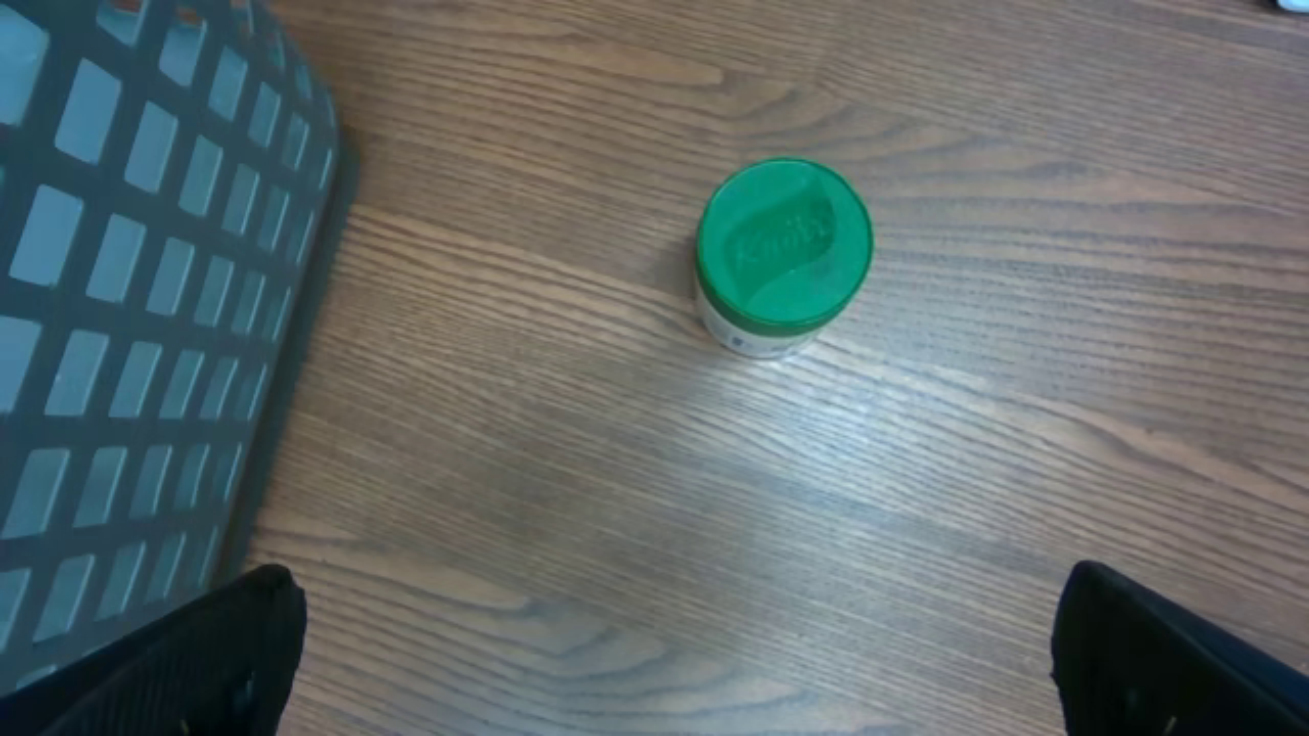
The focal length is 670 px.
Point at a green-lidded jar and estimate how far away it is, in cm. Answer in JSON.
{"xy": [784, 252], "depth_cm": 24.4}
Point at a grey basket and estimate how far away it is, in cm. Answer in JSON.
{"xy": [174, 191], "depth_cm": 21.6}
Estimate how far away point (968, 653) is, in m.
0.302
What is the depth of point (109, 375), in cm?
20.6
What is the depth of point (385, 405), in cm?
33.6
